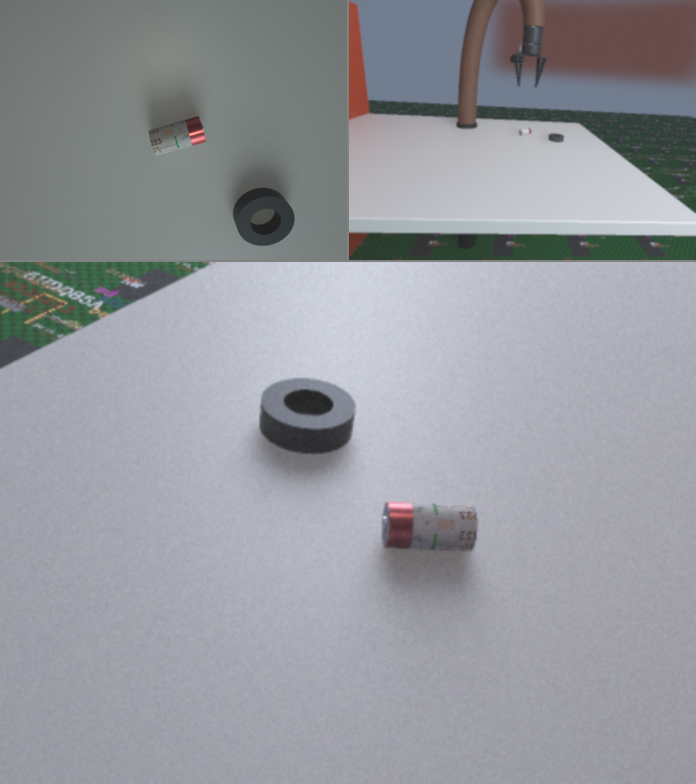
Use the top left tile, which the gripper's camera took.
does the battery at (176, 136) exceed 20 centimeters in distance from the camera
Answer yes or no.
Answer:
Yes.
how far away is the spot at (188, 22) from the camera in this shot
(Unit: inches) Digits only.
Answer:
10.7
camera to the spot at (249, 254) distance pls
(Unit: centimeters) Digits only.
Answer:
34.7
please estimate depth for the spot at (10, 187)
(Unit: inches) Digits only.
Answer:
12.3
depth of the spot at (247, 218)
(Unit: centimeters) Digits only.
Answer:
31.0
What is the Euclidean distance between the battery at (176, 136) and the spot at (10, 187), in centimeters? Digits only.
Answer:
19.0
